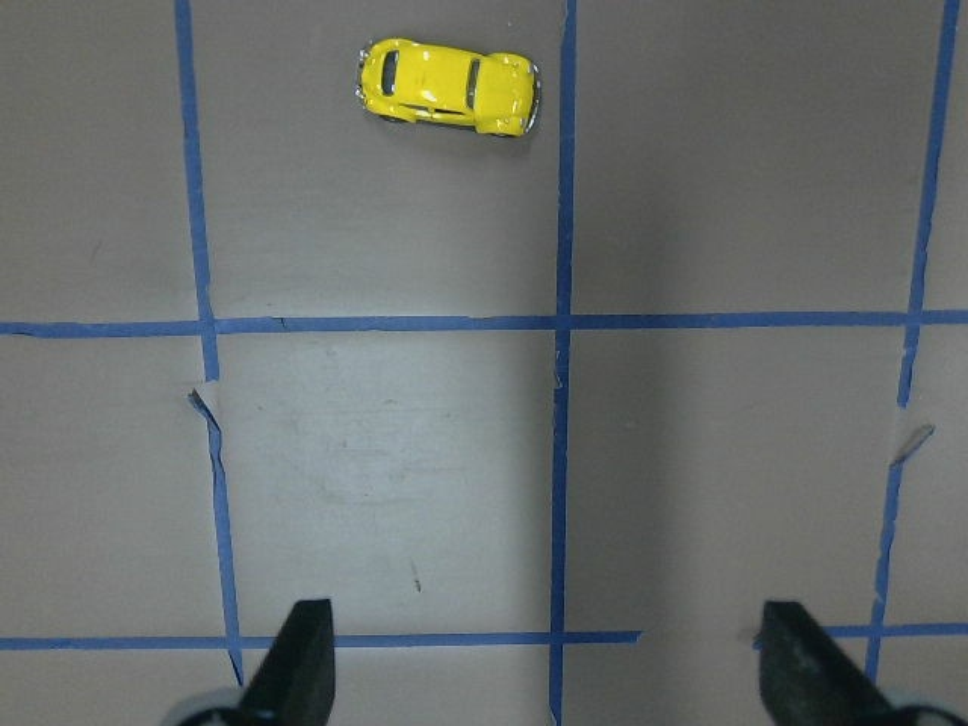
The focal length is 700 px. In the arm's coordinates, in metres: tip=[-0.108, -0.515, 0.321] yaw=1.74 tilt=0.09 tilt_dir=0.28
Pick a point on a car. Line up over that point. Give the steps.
Car: at (412, 82)
Going straight down, the gripper lands at: (501, 356)
Gap right in the picture ≈ -0.055 m
Gap up in the picture ≈ 0.173 m
Picture right, in the arm's axes = (cos(yaw), sin(yaw)) = (cos(1.74), sin(1.74)) = (-0.168, 0.986)
Picture up, in the arm's axes = (-sin(yaw), cos(yaw)) = (-0.986, -0.168)
Move = gap right × picture right + gap up × picture up = -0.055 × (-0.168, 0.986) + 0.173 × (-0.986, -0.168) = (-0.161, -0.083) m
Goal = tip + move = (-0.108, -0.515) + (-0.161, -0.083) = (-0.269, -0.598) m
Distance to move = √((-0.161)² + (-0.083)²) = 0.181 m
Lined up to begin with (within 0.02 m)? 0.181 ≥ 0.02, so no
